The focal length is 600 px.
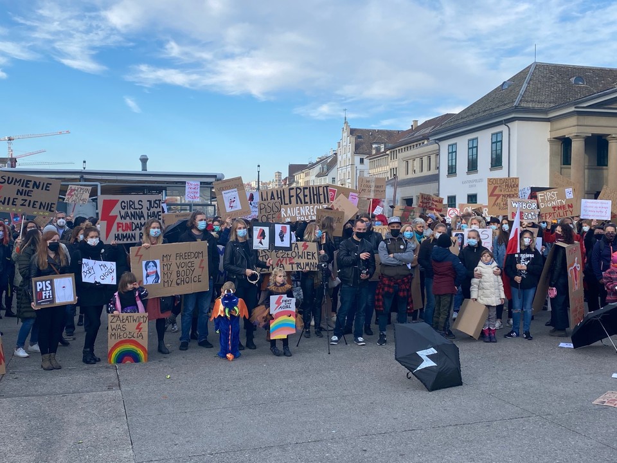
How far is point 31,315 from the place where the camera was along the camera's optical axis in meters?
8.08

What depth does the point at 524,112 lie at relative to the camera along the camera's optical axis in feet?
123

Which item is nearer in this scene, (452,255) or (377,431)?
(377,431)

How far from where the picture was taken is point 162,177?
22.5 metres

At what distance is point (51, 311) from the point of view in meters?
7.93

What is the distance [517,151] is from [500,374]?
3230 cm

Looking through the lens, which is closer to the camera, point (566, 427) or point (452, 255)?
point (566, 427)

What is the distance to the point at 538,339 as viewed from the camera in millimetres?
9742

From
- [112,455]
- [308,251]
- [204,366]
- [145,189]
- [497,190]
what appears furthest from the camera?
[145,189]

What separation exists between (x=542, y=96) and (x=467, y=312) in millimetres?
33256

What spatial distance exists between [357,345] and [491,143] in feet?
109

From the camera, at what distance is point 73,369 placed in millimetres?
7801

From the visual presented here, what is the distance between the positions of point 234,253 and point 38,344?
3.04m

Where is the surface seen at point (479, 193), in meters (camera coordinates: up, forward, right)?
(2.54, 40.72, 11.55)

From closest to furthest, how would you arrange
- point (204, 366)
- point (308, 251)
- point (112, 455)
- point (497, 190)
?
point (112, 455) → point (204, 366) → point (308, 251) → point (497, 190)

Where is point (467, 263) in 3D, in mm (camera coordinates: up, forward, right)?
(-547, 10133, 2679)

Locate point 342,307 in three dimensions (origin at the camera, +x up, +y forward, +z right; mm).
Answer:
(-1191, 9484, 542)

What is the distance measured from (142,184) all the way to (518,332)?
49.0 feet

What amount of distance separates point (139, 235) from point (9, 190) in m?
2.80

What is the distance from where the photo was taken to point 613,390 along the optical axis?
22.9 ft

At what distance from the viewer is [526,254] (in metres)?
9.91

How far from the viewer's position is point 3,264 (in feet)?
34.4

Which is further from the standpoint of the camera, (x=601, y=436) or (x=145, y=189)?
(x=145, y=189)
